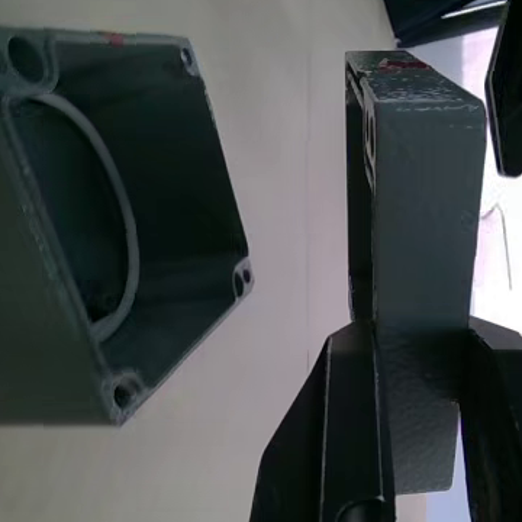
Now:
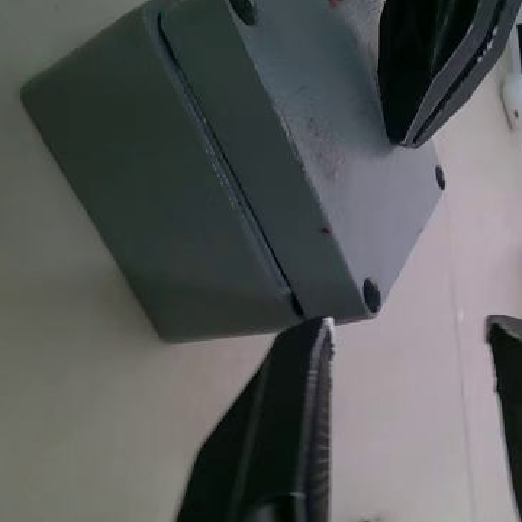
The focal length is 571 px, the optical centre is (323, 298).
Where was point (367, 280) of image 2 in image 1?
moved
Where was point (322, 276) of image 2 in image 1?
moved
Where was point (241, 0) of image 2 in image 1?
moved
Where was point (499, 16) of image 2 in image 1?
moved
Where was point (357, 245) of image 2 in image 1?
moved
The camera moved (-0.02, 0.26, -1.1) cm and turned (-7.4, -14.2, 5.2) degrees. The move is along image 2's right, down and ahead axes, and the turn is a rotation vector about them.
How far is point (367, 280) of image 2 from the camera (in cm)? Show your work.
In image 1: it moved, so can't triangulate
Estimated depth ≈ 11.7 cm
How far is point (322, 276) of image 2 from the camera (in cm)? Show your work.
In image 1: it moved, so can't triangulate
Estimated depth ≈ 11.2 cm
